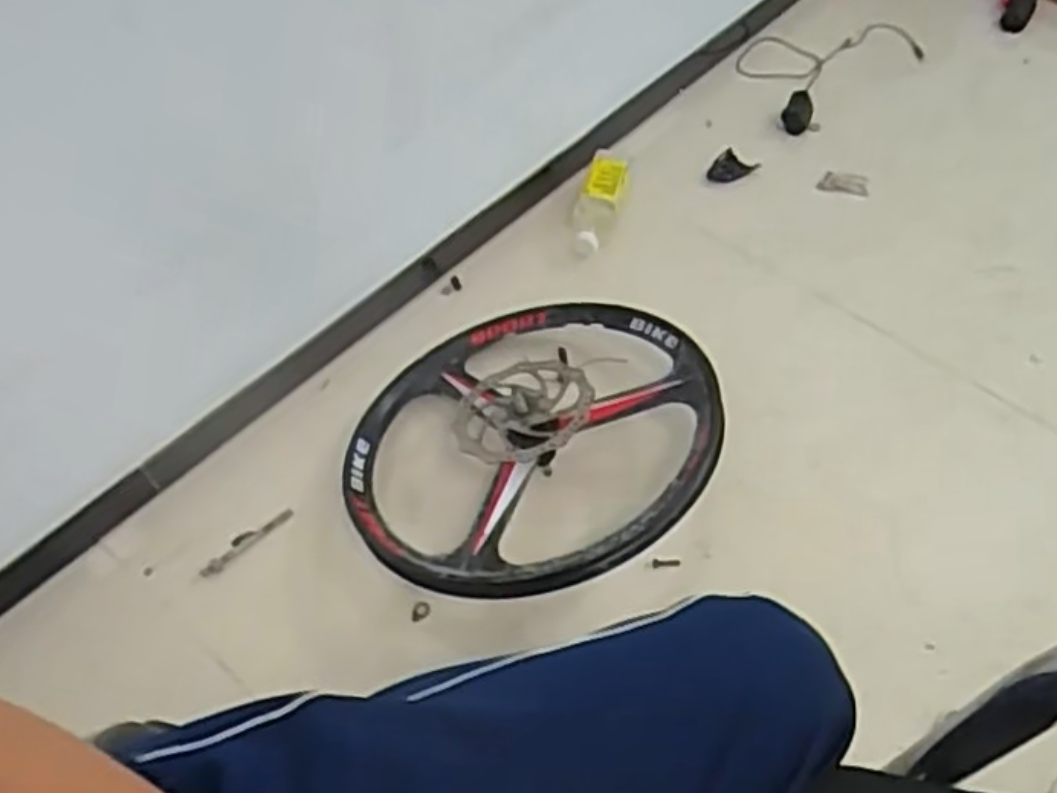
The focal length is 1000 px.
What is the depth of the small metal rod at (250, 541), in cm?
108.6
